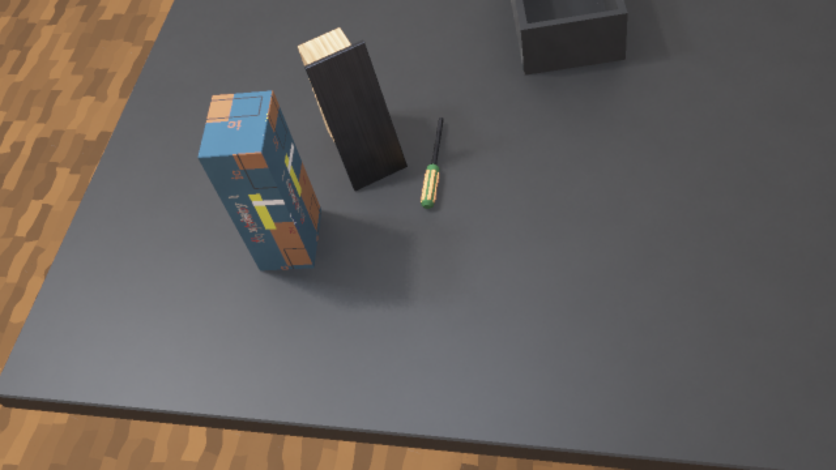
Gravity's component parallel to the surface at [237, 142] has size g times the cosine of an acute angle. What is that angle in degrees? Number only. 90
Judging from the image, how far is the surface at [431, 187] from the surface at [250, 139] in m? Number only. 0.221
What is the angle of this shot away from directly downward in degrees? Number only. 36
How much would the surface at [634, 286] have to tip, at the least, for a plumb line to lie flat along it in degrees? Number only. 90
